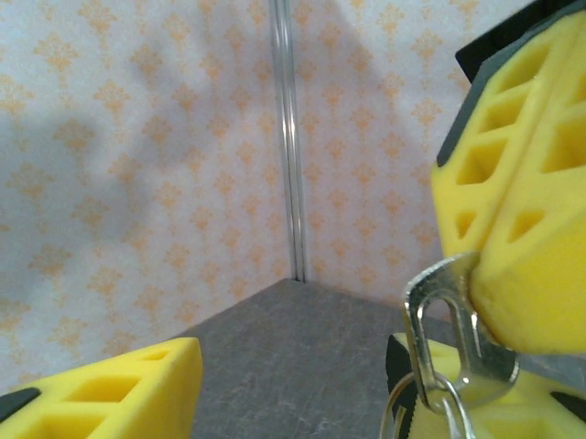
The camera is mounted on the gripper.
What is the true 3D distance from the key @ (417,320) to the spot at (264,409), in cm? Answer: 53.0 cm
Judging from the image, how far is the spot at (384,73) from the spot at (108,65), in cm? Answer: 51.6 cm
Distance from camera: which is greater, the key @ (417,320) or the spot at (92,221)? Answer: the spot at (92,221)
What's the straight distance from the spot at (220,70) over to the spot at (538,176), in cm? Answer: 78.4 cm
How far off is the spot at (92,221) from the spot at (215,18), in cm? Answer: 47.2 cm
